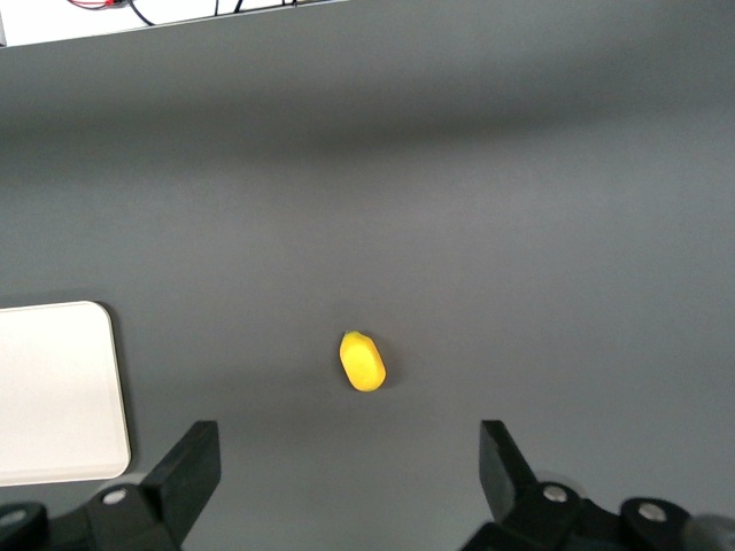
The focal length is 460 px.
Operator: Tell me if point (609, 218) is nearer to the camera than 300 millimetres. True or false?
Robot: False
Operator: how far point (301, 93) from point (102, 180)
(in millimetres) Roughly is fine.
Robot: 284 millimetres
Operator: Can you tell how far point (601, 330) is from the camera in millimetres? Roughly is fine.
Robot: 571 millimetres
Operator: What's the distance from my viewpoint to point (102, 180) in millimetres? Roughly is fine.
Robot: 598 millimetres
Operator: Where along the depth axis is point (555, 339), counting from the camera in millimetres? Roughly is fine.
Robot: 575 millimetres
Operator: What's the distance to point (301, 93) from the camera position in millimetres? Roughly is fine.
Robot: 573 millimetres
